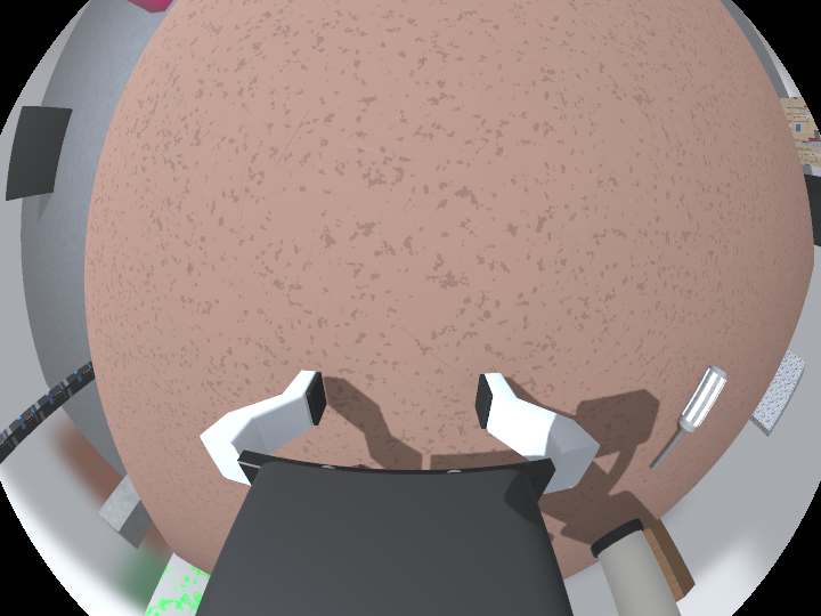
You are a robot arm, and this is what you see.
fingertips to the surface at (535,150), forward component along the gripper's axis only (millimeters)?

Roughly 8 mm ahead of the tips.

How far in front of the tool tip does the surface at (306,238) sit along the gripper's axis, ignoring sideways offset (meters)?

About 0.008 m.

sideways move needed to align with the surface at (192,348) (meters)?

0.125 m left, roughly.

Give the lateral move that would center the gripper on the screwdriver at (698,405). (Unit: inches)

My estimate is 9.6 in right.

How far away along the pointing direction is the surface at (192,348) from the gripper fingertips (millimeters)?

Still 8 mm.

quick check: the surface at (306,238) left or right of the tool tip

Should be left.

